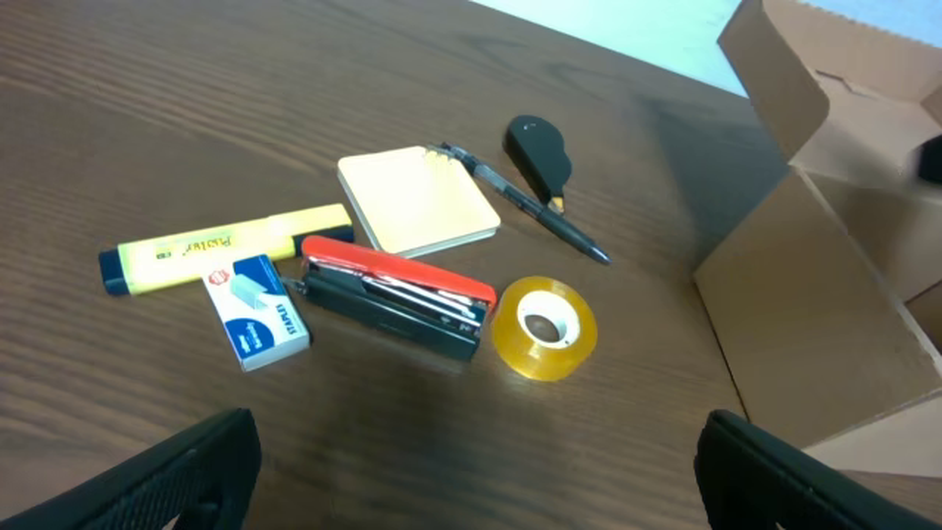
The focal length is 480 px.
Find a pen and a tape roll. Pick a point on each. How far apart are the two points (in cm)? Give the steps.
Pen: at (551, 220), depth: about 32.4 cm
Tape roll: at (540, 304), depth: about 26.5 cm
Gap in the image plane: about 5.4 cm
Depth gap = 32.4 - 26.5 = 5.9 cm
Distance = sqrt(gap in the image plane^2 + depth gap^2) = sqrt(5.4^2 + 5.9^2) = 8.0 cm
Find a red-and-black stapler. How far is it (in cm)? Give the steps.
Position in the image: (417, 301)
Edges: (305, 266), (483, 325)
Size in pixels = sqrt((483 - 305)^2 + (325 - 266)^2) = 188 px
Actual size: about 9.3 cm
Distance from the camera = focal length * actual size / size in pixels = 480 * 9.3 / 188 = 23.7 cm
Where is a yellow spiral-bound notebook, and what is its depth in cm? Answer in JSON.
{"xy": [423, 208], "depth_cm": 29.4}
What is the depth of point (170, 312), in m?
0.220
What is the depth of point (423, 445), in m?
0.214
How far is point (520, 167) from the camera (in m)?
0.364
